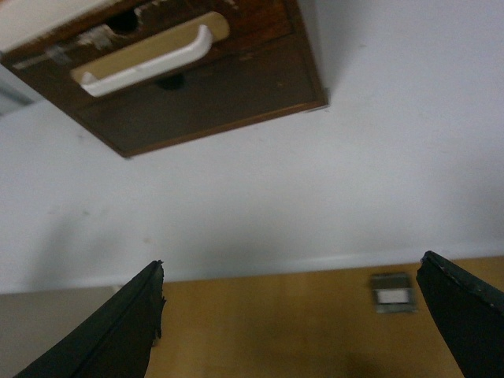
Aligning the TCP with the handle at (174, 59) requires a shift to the left.
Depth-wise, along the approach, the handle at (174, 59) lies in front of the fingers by 26.2 centimeters.
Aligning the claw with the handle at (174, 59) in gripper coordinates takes 8.7 centimeters to the left and 2.9 centimeters up.
